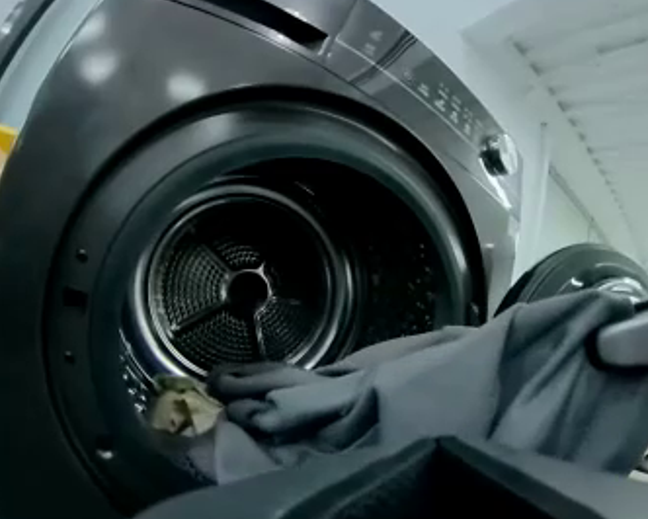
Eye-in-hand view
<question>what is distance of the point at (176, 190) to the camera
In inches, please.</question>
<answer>Approx. 9.3 in.</answer>
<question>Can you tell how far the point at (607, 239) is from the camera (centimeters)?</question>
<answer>Approx. 297.8 cm.</answer>
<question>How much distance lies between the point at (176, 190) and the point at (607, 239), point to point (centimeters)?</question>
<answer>Approx. 499.2 cm.</answer>
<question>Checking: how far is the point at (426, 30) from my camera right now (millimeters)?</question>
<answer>Approx. 1427 mm.</answer>
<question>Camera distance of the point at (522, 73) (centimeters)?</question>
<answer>Approx. 171.8 cm.</answer>
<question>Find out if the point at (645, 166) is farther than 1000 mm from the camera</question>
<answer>Yes.</answer>
